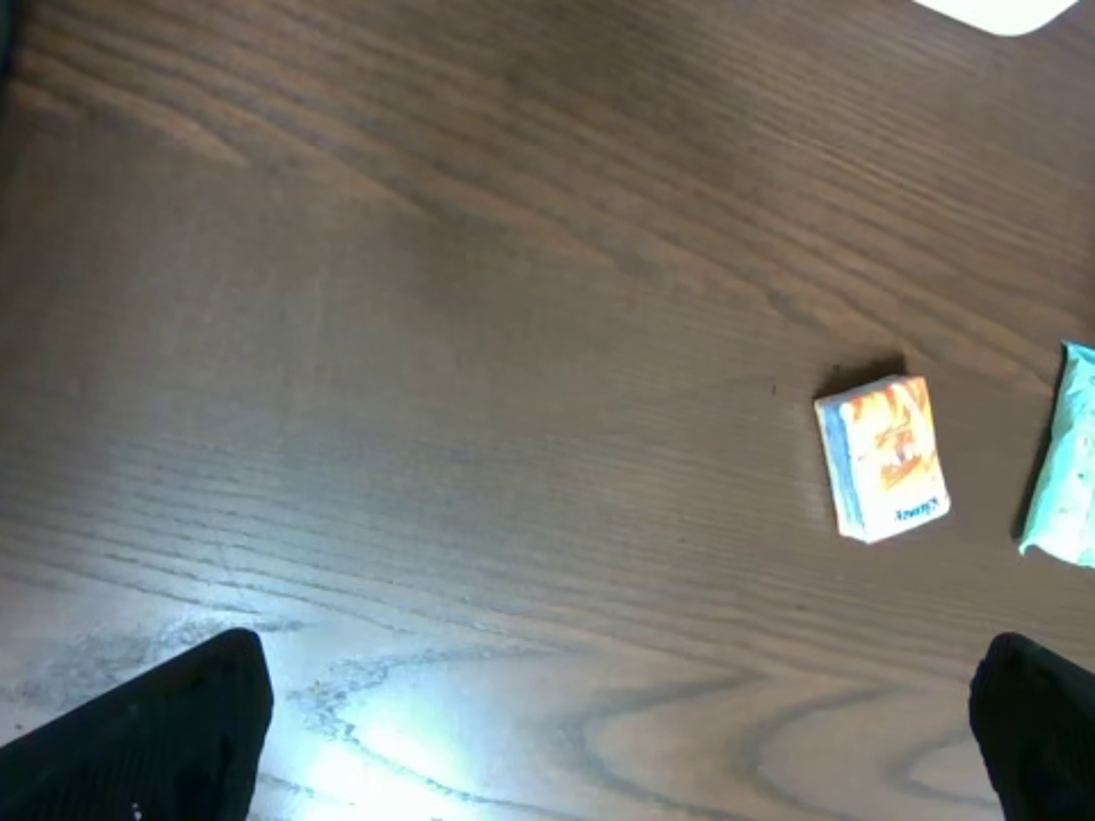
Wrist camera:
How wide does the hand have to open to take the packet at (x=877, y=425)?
53 millimeters
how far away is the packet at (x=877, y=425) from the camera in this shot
Somewhere near 362 millimeters.
